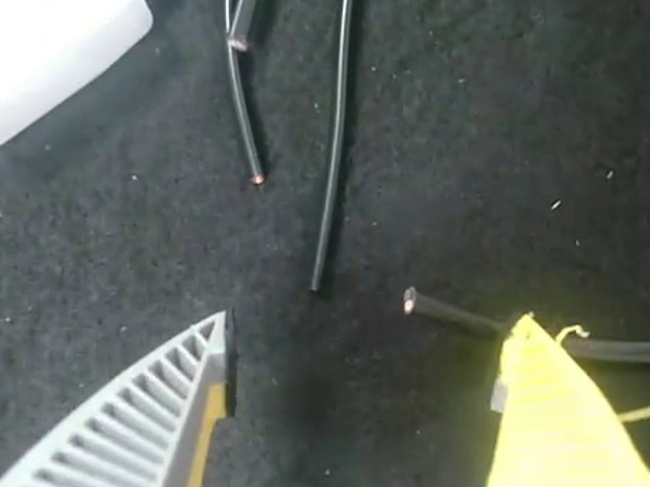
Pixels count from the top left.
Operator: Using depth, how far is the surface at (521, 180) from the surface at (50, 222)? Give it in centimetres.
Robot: 11.0 cm
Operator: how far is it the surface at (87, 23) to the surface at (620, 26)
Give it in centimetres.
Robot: 11.7 cm
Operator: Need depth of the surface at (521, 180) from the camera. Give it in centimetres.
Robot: 14.7 cm
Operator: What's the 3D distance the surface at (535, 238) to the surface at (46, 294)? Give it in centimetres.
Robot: 11.3 cm
